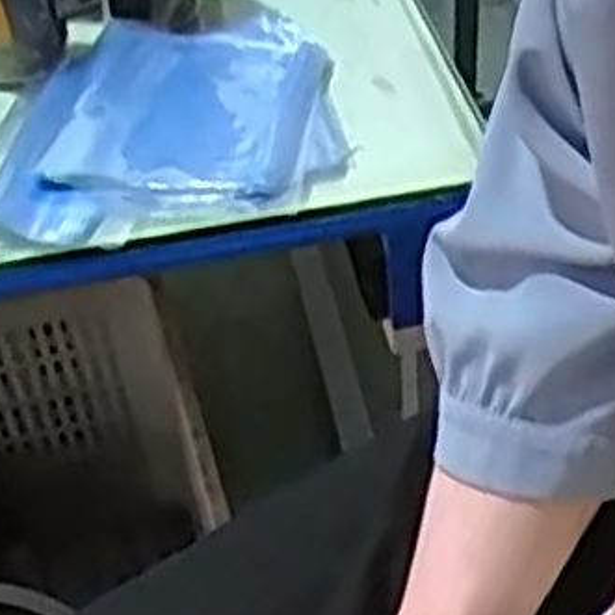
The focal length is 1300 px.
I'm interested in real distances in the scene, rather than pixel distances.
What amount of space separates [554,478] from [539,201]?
10.7 cm

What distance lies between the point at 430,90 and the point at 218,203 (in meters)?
0.157

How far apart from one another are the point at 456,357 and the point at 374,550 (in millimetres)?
97

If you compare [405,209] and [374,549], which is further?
[405,209]

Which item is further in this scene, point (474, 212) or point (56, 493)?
point (56, 493)

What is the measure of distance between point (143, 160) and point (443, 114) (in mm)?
169

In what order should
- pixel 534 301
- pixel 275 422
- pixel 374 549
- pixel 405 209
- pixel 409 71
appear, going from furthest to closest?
pixel 275 422
pixel 409 71
pixel 405 209
pixel 374 549
pixel 534 301

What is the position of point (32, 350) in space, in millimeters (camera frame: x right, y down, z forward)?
(-252, 39, 1180)

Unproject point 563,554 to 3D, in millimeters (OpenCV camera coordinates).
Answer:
(104, 100, 526)

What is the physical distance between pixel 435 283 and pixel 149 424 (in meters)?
0.753

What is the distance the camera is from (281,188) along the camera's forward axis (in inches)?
26.69

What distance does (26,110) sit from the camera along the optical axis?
748mm

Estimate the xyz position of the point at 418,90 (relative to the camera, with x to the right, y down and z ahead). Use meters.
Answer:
(0.064, -0.124, 0.756)

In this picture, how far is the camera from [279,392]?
132.3 centimetres

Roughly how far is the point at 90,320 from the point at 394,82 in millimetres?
499

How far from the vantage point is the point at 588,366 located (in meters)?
0.497

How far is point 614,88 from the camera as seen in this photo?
0.391 m

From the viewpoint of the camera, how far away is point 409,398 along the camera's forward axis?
796 millimetres

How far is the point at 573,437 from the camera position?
0.502 m

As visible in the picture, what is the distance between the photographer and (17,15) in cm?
78.6

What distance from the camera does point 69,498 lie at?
1205 mm

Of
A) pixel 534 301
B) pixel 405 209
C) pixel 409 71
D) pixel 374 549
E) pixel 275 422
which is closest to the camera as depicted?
pixel 534 301

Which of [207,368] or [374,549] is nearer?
[374,549]
